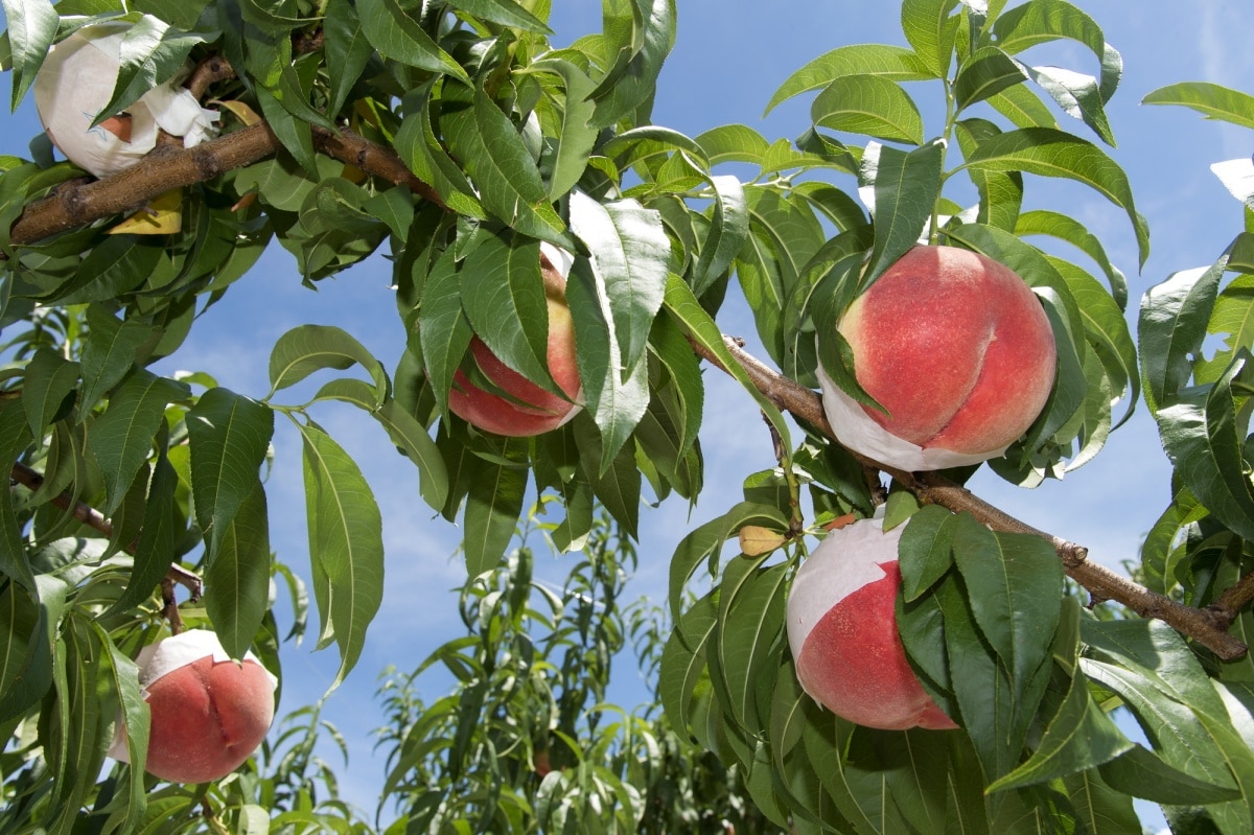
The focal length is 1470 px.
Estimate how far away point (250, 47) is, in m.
0.577
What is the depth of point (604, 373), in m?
0.515
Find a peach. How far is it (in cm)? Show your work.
Location: (942, 362)
Edges: (861, 451), (1017, 276)
Apparent span = √((1017 - 861)² + (451 - 276)²) = 234 px
True span ≈ 9.1 cm
Distance = focal length · true span / apparent span = 1470 · 9.1 / 234 = 57.2 cm
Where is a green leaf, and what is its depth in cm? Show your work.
Location: (343, 546)
Edges: (320, 427), (347, 673)
Apparent span = √((347 - 320)² + (673 - 427)²) = 247 px
True span ≈ 11.4 cm
Distance = focal length · true span / apparent span = 1470 · 11.4 / 247 = 67.8 cm
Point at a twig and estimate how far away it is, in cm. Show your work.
Location: (107, 529)
Edges: (14, 464), (196, 600)
Apparent span = √((196 - 14)² + (600 - 464)²) = 227 px
True span ≈ 13.0 cm
Distance = focal length · true span / apparent span = 1470 · 13.0 / 227 = 84.2 cm
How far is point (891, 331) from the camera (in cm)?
56.7
